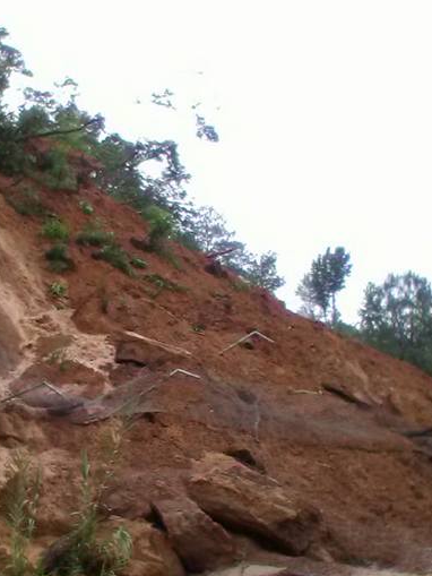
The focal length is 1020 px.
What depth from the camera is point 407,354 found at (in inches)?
1067

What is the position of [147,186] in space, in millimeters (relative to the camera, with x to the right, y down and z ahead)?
(-1378, -2032, 20648)

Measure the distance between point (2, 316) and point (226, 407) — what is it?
3092 mm

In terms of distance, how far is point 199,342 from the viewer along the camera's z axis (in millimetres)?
14560

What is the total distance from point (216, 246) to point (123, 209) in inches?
508

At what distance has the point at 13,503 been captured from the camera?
31.4 feet

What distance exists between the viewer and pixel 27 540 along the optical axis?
8.98 m

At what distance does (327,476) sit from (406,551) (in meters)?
2.09

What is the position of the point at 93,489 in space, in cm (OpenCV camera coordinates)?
(-122, 200, 997)

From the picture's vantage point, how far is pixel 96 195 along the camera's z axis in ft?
59.6

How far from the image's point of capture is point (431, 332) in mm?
27295

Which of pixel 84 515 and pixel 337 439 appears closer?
pixel 84 515

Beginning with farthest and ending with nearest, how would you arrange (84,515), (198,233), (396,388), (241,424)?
(198,233) → (396,388) → (241,424) → (84,515)

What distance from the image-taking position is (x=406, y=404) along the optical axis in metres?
16.5

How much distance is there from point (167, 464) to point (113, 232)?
6.46 m

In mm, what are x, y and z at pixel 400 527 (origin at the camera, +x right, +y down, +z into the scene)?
(2210, 2861, 12102)

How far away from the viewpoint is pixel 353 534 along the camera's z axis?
11134 millimetres

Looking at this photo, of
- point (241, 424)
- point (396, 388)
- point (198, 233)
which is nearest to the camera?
point (241, 424)

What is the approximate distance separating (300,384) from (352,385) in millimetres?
1330

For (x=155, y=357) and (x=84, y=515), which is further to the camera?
(x=155, y=357)

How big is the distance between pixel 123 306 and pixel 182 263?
324 centimetres

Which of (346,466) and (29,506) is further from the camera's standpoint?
(346,466)

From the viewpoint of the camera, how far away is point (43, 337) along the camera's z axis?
13024 mm
